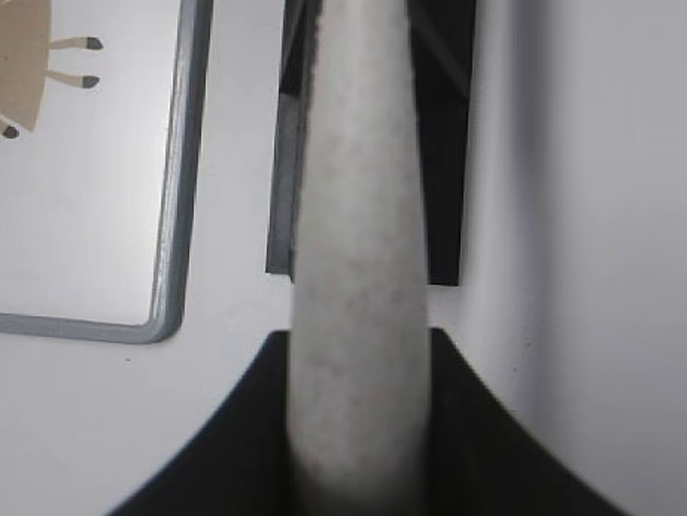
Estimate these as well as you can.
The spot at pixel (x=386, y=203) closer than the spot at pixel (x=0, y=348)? yes
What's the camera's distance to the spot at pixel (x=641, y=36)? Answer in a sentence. The range from the camera to the spot at pixel (x=641, y=36) is 29.1 centimeters.
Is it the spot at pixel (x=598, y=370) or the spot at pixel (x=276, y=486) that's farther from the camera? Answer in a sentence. When the spot at pixel (x=598, y=370) and the spot at pixel (x=276, y=486) are compared by camera distance, the farther is the spot at pixel (x=598, y=370).
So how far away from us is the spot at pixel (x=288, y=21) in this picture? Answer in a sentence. The range from the camera to the spot at pixel (x=288, y=21) is 28.6 centimeters.
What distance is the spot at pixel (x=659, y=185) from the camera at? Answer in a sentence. The spot at pixel (x=659, y=185) appears at a camera distance of 29.0 centimeters.
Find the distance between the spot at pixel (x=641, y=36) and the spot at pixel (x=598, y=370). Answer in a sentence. distance from the spot at pixel (x=641, y=36) to the spot at pixel (x=598, y=370) is roughly 13.6 centimeters
